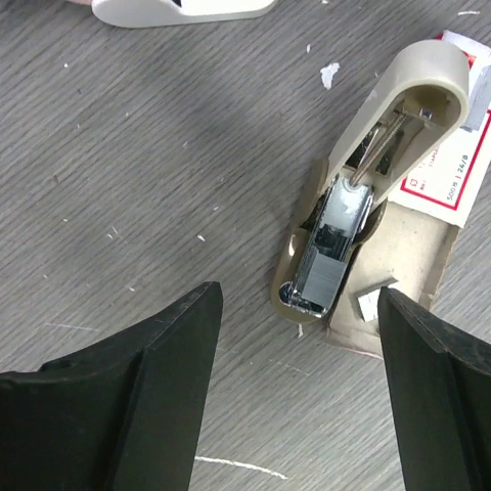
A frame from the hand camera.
How deep is the stapler at (418,102) relative to the fingertips, in the gripper's pointing direction in millimetres? Return JSON. -> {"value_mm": 15}
Lateral offset, tool tip to the stapler at (418,102) in millimetres? Return JSON. Use signs: + is right. -> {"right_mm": 32}
